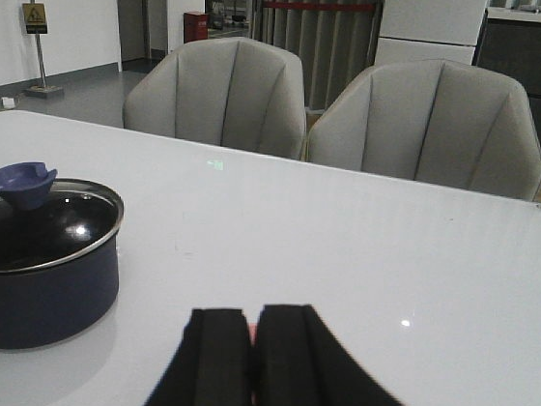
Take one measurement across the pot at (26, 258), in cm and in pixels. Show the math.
Physical size ≈ 17.1 cm
Opposite edges: (29, 163), (29, 347)
Size in the image = 347 − 163 = 184 px
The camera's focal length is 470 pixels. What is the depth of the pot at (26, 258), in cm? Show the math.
Depth = focal length × physical size / size in the image = 470 × 17.1 / 184 = 43.7 cm
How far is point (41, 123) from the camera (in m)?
1.052
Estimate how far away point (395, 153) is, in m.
1.116
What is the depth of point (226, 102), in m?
1.259
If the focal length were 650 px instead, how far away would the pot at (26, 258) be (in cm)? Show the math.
Depth = focal length × physical size / size in the image = 650 × 17.1 / 184 = 60.4 cm
